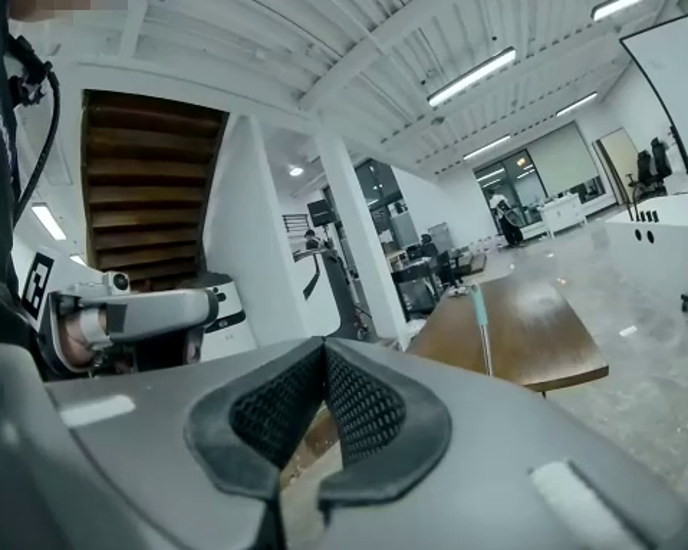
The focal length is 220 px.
### distance from camera to pixel <366, 108> in m?
I'd say 2.26 m.

### what is distance between pixel <359, 76> and pixel <154, 184>
[m]
Estimated: 2.41 m.

### How distant is pixel <198, 187> from the handle at pixel <479, 306> in m?
About 2.56 m apart.

